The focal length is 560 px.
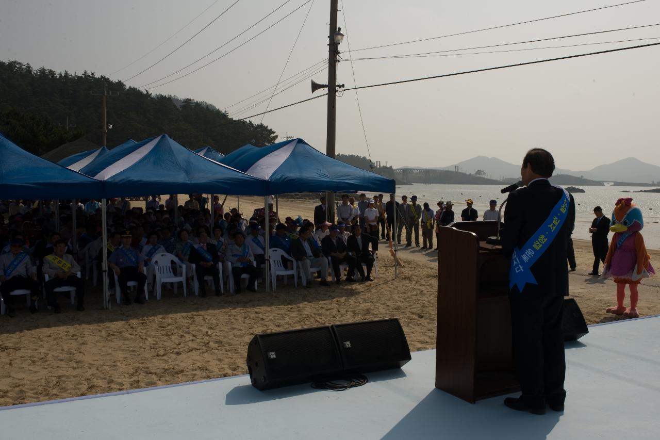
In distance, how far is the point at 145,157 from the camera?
10.1 meters

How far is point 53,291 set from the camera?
8570 millimetres

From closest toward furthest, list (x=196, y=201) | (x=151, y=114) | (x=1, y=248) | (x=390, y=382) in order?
(x=390, y=382) → (x=1, y=248) → (x=196, y=201) → (x=151, y=114)

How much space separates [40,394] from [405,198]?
553 inches

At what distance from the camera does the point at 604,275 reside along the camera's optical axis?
829 cm

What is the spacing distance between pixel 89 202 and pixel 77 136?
29579 mm

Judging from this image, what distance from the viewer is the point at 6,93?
69.0 meters

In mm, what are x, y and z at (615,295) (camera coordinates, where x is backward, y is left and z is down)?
(-10500, -5316, 1412)

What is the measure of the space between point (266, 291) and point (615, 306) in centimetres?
603

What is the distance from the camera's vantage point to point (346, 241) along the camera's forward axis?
11938 millimetres

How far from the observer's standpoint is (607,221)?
42.0ft

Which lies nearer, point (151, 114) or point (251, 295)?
point (251, 295)

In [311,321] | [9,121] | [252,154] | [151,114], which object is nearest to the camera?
[311,321]

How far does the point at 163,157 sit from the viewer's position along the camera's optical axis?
10258mm

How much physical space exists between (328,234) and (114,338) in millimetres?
5211

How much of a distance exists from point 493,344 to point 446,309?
23.7 inches

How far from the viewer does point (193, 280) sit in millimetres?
10414

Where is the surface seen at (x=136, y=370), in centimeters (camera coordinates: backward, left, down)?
(-587, 201, 156)

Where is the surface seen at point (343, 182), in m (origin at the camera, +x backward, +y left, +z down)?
(-11.00, -0.27, -0.72)

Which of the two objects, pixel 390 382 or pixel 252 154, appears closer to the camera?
pixel 390 382

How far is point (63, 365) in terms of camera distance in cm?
605

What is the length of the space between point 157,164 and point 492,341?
740 centimetres

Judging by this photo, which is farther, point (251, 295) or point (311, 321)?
point (251, 295)
